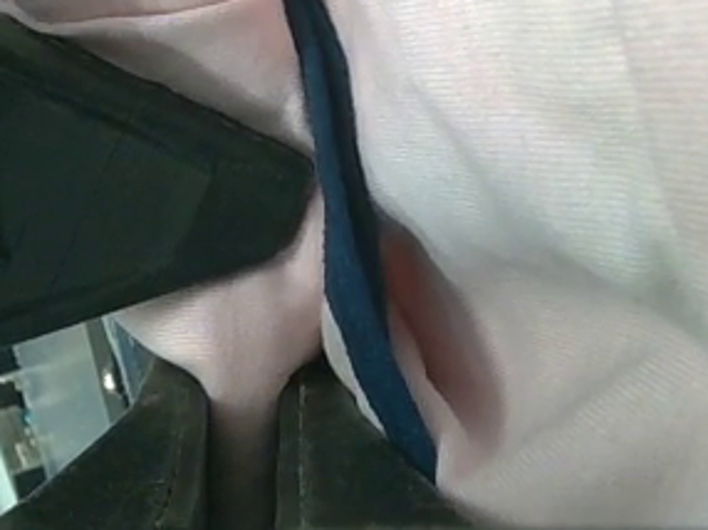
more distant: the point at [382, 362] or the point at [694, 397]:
the point at [382, 362]
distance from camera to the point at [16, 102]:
10 cm
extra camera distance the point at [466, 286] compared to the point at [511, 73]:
2 cm
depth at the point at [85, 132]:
10 cm
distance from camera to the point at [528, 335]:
9 cm
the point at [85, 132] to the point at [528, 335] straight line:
5 cm
